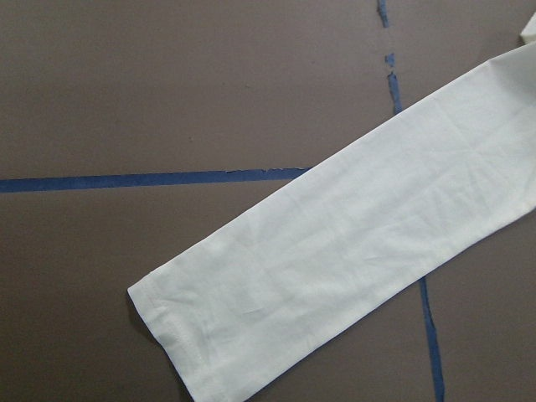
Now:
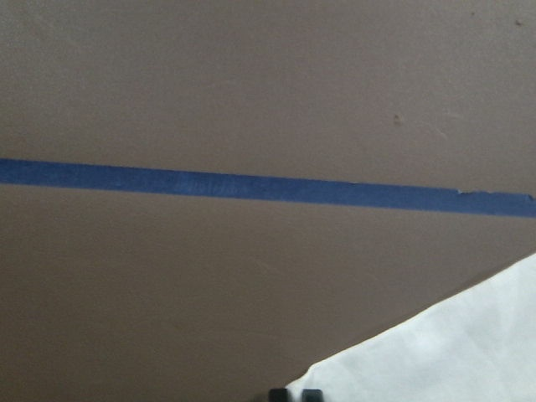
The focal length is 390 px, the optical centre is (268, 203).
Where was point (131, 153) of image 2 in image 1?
[48, 166]
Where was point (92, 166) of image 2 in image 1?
[22, 176]
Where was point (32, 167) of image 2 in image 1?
out of view
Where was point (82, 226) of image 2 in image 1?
[16, 216]
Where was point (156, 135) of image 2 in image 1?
[64, 154]
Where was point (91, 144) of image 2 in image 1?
[21, 162]
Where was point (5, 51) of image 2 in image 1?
out of view
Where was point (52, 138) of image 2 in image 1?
out of view
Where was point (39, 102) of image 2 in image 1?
out of view
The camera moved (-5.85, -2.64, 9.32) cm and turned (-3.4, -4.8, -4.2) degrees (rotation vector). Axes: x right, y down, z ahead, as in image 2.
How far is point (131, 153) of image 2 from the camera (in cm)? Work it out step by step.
Same point in image 1: (48, 166)
Lens distortion: small
With the camera's turn undone = (48, 166) rotated by (3.4, 4.8, 4.2) degrees = (92, 130)
Shift in x = 92 - 131 = -39 px
Pixels from centre = 92 - 268 = -176 px
Depth = (focal length · move right - pixels from centre · move ahead) / shift = (390 · (-5.85) - (-176) · 9.32) / (-39) = (-2281.5 - (-1640.32)) / (-39) = -641.18 / (-39) = 16.4 cm
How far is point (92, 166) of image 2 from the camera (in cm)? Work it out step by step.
Same point in image 1: (22, 176)
Lens distortion: small
With the camera's turn undone = (22, 176) rotated by (3.4, 4.8, 4.2) degrees = (67, 138)
Shift in y = 138 - 166 = -28 px
Pixels from centre = 138 - 203 = -65 px
Depth = (focal length · move down - pixels from centre · move ahead) / shift = (390 · (-2.64) - (-65) · 9.32) / (-28) = (-1029.6 - (-605.8)) / (-28) = -423.8 / (-28) = 15.1 cm
